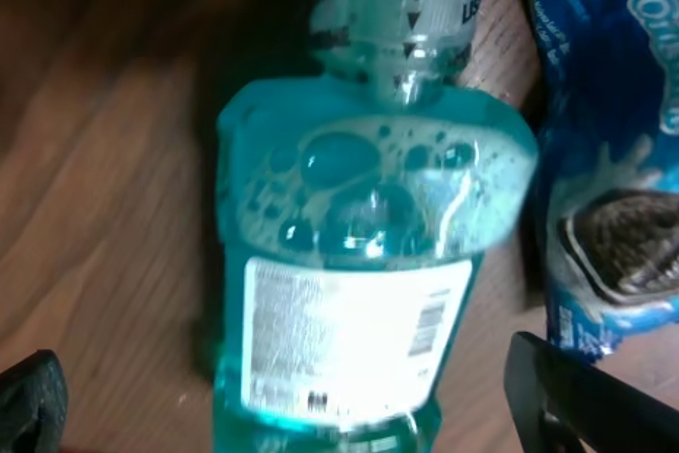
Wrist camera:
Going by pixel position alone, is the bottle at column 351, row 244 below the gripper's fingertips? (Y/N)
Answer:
N.
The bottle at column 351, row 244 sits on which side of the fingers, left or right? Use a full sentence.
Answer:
The side of the gripper that the bottle at column 351, row 244 is on is the right.
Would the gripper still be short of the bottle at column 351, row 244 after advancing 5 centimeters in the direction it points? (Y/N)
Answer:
N
